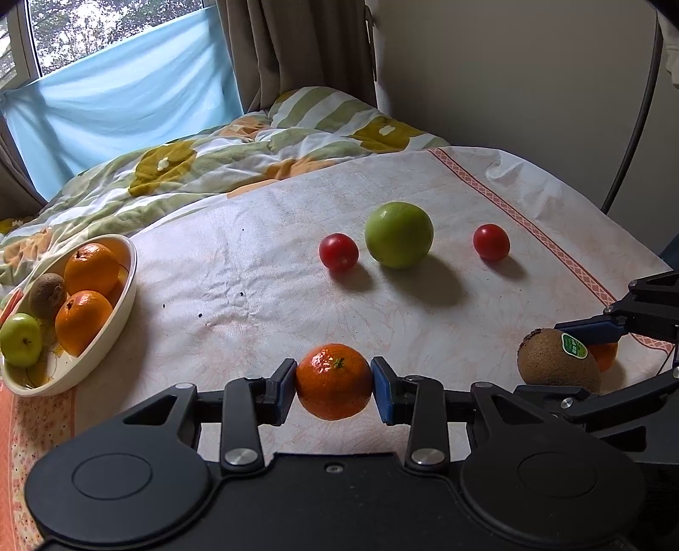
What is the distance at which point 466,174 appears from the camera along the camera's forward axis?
0.350 meters

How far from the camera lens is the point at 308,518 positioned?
0.148 ft

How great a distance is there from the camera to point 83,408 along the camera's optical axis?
182mm

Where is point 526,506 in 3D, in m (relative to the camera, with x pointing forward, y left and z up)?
(0.041, -0.034, -0.039)

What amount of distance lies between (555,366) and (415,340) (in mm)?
93

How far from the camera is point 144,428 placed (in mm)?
63

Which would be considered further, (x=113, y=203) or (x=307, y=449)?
(x=113, y=203)

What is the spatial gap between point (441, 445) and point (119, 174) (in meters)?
1.245

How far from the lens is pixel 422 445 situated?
0.217ft

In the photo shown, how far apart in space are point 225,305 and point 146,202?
2.344ft

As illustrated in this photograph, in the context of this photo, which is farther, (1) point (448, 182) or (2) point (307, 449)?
(1) point (448, 182)

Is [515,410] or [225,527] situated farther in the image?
[515,410]

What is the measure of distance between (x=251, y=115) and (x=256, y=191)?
950 mm

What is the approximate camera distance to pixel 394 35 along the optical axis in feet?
2.858

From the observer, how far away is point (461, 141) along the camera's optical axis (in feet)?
3.033

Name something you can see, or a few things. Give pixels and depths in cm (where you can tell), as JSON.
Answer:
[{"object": "cream bowl", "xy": [106, 339], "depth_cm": 19.3}, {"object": "mandarin", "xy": [334, 386], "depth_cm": 12.1}, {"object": "rumpled quilt", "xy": [212, 165], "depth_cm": 78.1}, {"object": "black cable", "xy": [640, 127]}, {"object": "green apple", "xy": [399, 240], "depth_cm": 22.5}]

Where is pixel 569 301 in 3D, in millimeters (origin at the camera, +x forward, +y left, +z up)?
(209, -189, -5)

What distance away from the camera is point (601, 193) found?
55.7 centimetres
